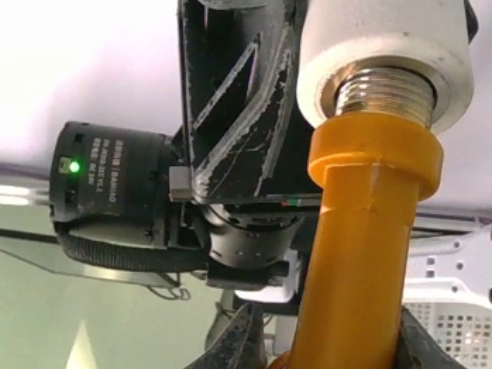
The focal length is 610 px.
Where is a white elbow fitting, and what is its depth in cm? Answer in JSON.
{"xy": [385, 17], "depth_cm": 11.5}
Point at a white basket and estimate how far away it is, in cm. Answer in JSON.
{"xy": [460, 324], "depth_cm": 84.6}
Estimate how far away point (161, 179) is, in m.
0.280
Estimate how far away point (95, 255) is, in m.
0.291
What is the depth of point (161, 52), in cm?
66.6
